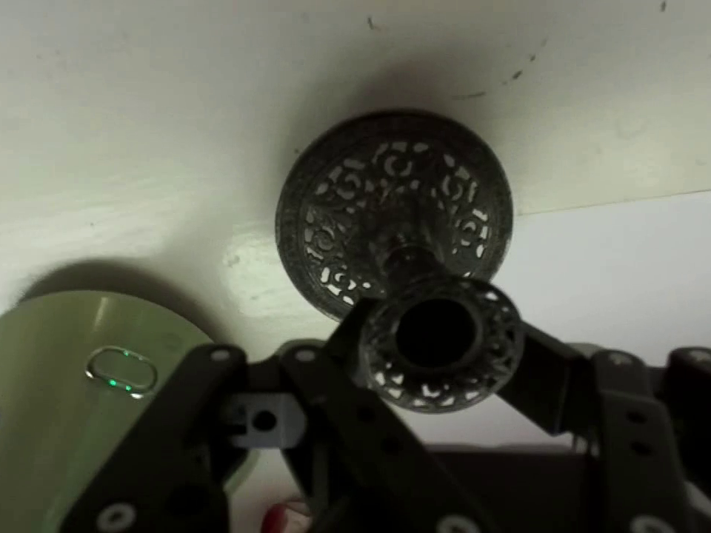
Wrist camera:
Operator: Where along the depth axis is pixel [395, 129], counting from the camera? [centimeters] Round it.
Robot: 20
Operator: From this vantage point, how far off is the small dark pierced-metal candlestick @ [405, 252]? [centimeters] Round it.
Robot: 19
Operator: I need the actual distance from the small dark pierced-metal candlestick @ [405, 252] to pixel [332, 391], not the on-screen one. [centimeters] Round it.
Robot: 9
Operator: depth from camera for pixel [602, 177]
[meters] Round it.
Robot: 0.25
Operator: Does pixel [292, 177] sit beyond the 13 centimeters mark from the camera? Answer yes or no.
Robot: Yes
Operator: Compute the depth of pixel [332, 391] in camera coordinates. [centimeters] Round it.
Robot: 11
